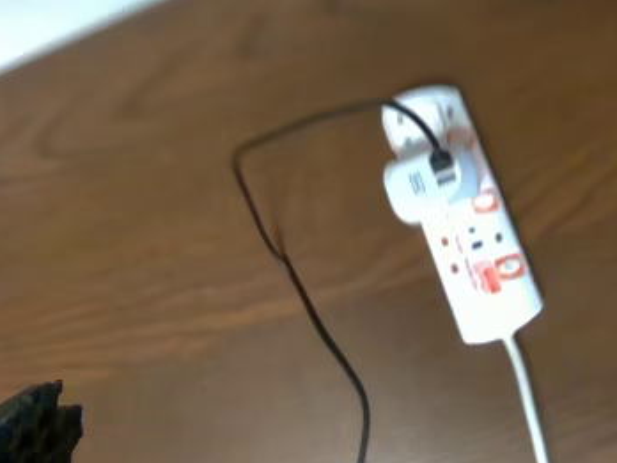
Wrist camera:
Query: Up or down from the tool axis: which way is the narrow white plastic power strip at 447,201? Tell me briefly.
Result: It's down in the gripper's frame.
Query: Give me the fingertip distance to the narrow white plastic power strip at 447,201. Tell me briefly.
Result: About 34.9 cm straight-line.
